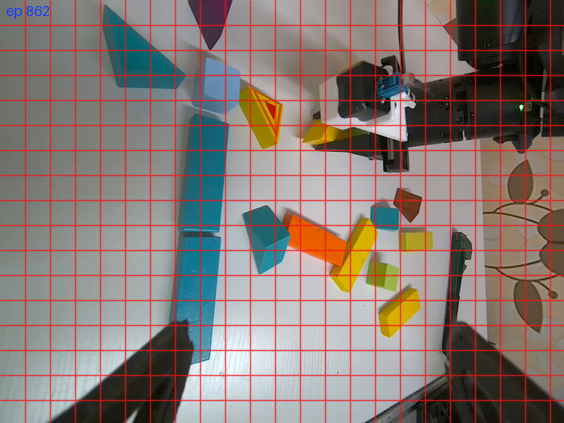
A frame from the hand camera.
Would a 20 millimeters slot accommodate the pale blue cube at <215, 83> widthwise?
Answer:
No.
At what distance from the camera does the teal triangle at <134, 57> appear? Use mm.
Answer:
178 millimeters.
